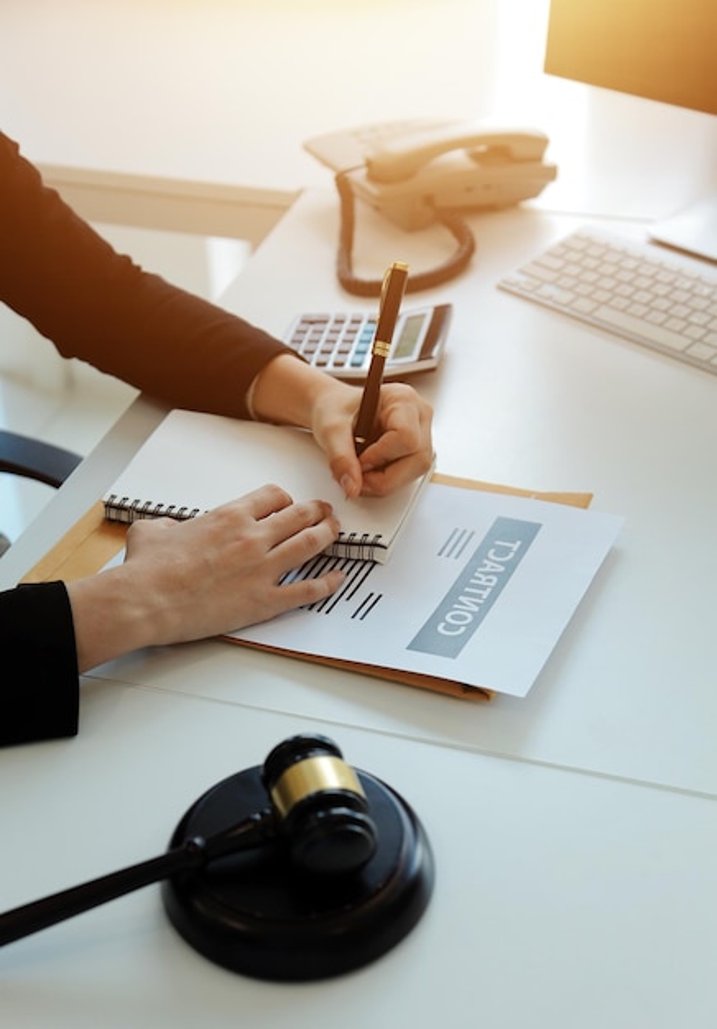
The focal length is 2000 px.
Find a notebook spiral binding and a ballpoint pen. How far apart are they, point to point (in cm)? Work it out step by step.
Notebook spiral binding: pixel (180, 513), depth ~ 136.2 cm
Ballpoint pen: pixel (380, 352), depth ~ 136.3 cm
Difference across the image ~ 17.6 cm
Depth difference = 136.3 - 136.2 = 0.1 cm
Straight-line distance = sqrt(difference across the image**2 + depth difference**2) = sqrt(17.6**2 + 0.1**2) = 17.6 cm
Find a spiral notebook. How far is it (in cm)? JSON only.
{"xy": [249, 466], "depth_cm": 141.9}
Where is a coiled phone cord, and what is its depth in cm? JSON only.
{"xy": [413, 280], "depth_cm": 167.2}
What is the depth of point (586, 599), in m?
1.30
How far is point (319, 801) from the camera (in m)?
1.08
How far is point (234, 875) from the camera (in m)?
1.08
